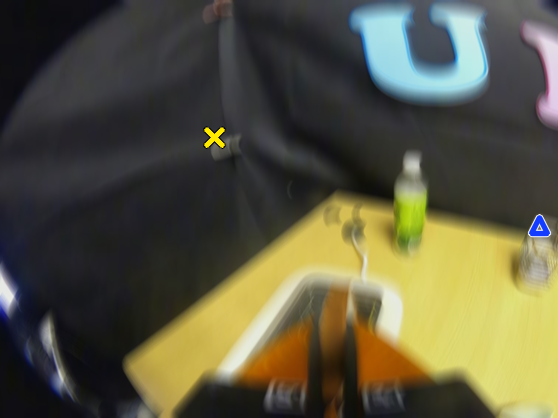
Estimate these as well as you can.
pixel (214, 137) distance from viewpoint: 30.7 in.
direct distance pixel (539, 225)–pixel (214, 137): 36.7 in.
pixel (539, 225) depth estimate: 9.6 in.
